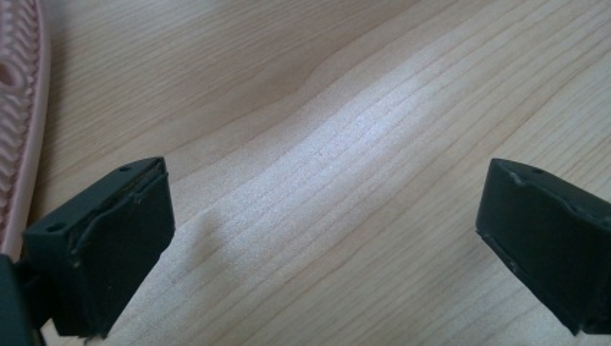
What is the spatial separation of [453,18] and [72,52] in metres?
0.177

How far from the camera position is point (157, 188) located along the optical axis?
79 millimetres

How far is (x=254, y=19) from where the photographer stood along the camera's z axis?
0.147 metres

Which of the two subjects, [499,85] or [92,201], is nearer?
[92,201]

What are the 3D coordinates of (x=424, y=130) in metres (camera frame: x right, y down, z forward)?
(0.049, -0.018, 0.129)

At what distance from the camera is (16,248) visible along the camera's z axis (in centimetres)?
10.5

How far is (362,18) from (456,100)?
0.059 meters

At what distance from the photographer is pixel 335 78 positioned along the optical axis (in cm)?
13.7

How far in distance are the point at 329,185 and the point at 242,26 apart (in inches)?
3.41

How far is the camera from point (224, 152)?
124 millimetres

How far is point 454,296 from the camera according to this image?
0.107 m

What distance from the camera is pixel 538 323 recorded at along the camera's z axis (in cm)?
10.5

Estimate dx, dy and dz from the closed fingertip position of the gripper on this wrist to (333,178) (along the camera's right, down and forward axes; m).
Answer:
(0.001, 0.000, 0.010)

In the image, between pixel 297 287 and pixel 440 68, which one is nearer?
pixel 297 287

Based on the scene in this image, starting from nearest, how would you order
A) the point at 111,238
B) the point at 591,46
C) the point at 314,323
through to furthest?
the point at 111,238
the point at 314,323
the point at 591,46

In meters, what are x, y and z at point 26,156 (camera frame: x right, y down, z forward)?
(-0.102, -0.006, 0.114)

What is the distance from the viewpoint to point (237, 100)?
13.2cm

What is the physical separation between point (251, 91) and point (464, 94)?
0.303 feet

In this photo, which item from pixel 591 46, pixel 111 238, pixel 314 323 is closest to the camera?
pixel 111 238

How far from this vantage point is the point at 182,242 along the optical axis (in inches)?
4.39

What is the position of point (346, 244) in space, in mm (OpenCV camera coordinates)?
(15, 26, 113)

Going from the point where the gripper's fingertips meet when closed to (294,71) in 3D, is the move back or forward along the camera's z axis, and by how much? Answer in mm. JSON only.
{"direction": "forward", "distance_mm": 26}

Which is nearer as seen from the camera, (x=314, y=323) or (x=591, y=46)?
(x=314, y=323)

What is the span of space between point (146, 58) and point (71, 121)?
0.041 meters

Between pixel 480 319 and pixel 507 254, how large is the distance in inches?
1.51

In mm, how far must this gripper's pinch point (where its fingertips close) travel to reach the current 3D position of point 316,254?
28

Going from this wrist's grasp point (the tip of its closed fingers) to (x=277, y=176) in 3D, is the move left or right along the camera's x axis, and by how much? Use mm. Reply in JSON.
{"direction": "left", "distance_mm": 21}
